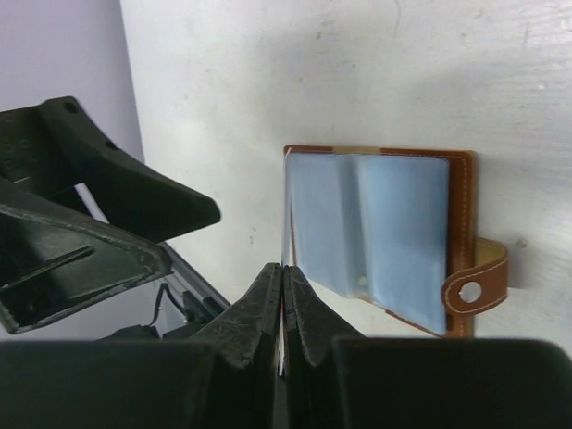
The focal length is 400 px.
1. How far to go forward till I'm level with the card holder @ (x=460, y=294), in centimetres?
It's 1.3 cm.
2. The gripper needs to line up with the card holder @ (x=460, y=294); what side-to-side move does that take, in centimetres?
Looks like 8.3 cm right.
